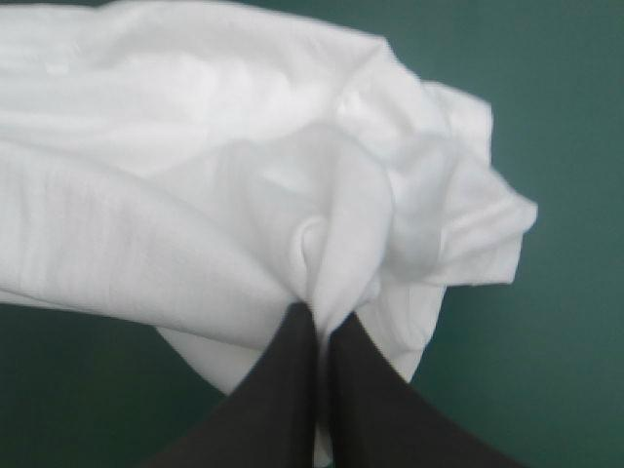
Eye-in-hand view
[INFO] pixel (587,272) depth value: 8.4 inches
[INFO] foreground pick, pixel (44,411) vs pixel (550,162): pixel (550,162)
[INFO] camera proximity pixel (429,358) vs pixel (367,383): pixel (367,383)
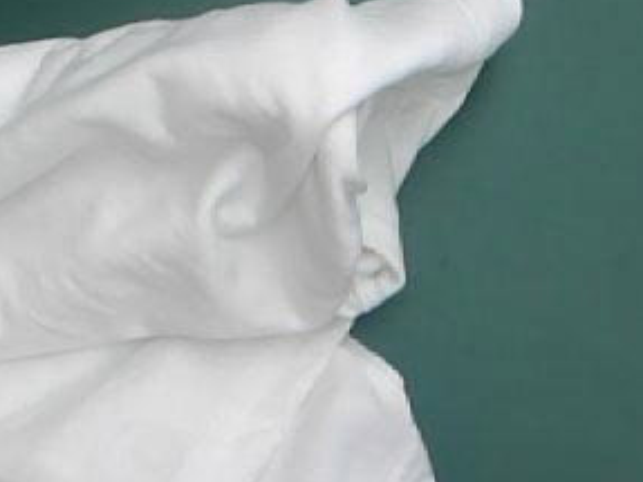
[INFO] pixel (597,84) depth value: 13.6 inches
